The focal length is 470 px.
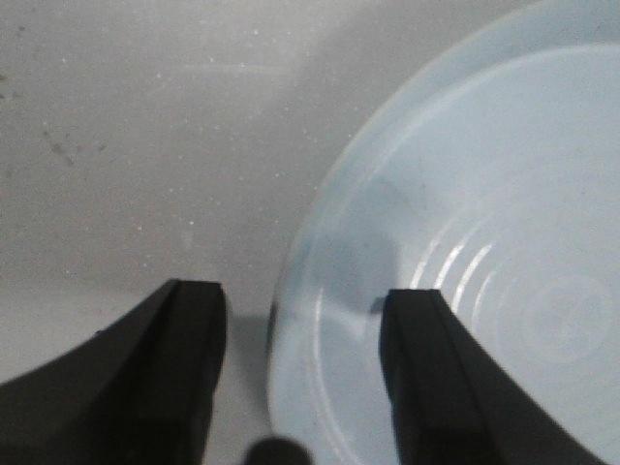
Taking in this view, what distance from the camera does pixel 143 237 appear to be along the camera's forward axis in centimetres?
12.9

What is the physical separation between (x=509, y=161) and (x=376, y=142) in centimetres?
3.8

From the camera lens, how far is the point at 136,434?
75mm

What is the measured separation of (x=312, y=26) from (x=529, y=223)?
0.082m

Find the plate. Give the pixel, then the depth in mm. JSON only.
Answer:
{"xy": [484, 194], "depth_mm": 135}

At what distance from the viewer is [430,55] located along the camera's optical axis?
0.127m

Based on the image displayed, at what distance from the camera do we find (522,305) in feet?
0.469

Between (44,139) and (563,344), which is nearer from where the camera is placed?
(44,139)

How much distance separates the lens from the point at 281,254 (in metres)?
0.134

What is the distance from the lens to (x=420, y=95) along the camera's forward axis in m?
0.128

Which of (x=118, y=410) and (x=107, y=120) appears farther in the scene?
(x=107, y=120)

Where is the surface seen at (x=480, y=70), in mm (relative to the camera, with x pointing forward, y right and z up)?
(128, 45, 38)

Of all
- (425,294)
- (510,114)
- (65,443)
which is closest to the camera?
(65,443)

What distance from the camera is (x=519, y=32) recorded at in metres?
0.127

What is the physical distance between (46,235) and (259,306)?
60 mm

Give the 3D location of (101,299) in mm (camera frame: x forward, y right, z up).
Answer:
(131, -58, -24)

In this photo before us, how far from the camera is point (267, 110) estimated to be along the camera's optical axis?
12.6 centimetres

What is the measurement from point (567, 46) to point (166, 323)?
4.84 inches
